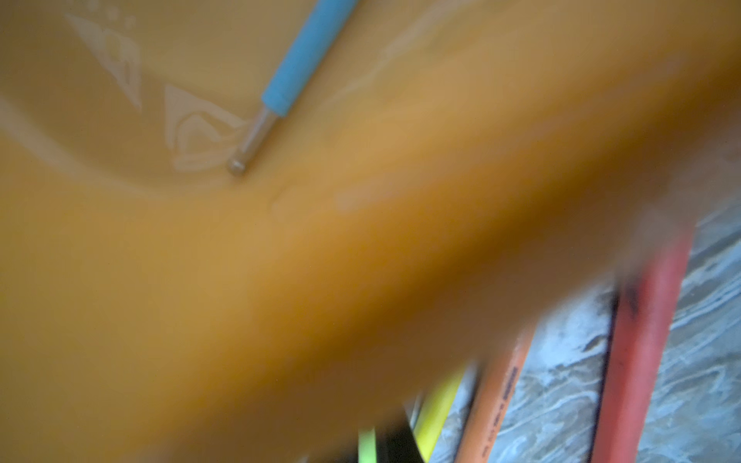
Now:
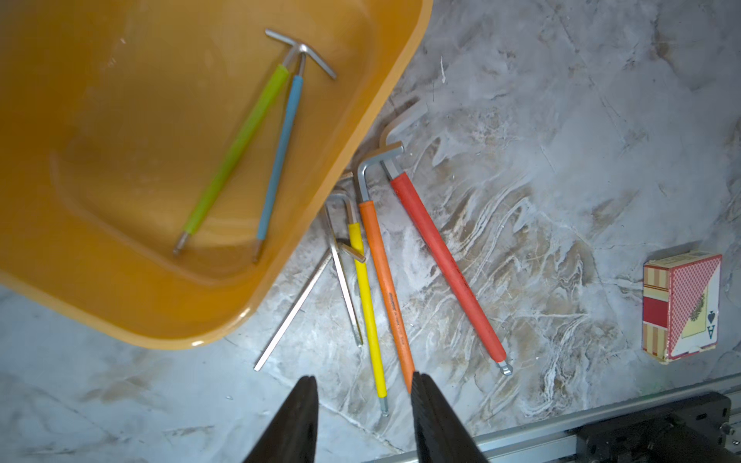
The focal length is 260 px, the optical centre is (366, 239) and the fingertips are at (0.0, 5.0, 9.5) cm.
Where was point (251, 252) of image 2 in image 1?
[238, 140]
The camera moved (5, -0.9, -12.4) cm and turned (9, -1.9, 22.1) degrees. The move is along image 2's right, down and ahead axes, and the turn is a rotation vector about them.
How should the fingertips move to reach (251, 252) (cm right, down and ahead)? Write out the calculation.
In image 1: (238, 140)
Lens distortion: small
Corrected for the turn = (238, 140) rotated by (-9, 1.9, -22.1) degrees = (233, 235)
Parallax in x = 233 − 251 = -18 px
Pixels from centre = 233 − 366 = -133 px
Depth = (focal length × move right − pixels from centre × move ahead) / parallax = (260 × 5 − (-133) × (-12.4)) / (-18) = (1300 − 1649.2) / (-18) = -349.2 / (-18) = 19.4 cm
Right of the camera = (x − centre x) × depth / focal length = (251 − 366) × 19.4 / 260 = -8.6 cm
Down from the camera = (y − centre y) × depth / focal length = (252 − 239) × 19.4 / 260 = 1.0 cm
From the fingertips = (right, down, depth) − fingertips = (-8.6, 1.0, 19.4) − (0.0, 5.0, 9.5) = (-8.6, -4.0, 9.9) cm
If I closed now, would that point be between the fingertips? no
